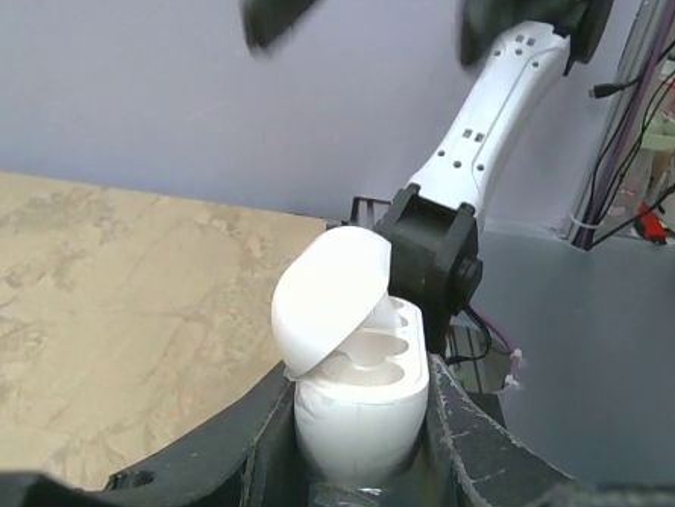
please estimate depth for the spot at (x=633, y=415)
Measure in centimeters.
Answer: Around 49.6 centimeters.
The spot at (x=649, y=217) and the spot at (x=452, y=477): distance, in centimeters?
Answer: ~86.9 centimeters
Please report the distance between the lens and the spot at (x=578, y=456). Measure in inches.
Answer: The depth is 17.7 inches.
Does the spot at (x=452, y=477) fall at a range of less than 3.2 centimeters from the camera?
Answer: No
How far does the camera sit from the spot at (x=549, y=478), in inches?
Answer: 2.8 inches, roughly.
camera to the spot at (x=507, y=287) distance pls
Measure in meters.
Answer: Depth: 0.647 meters.
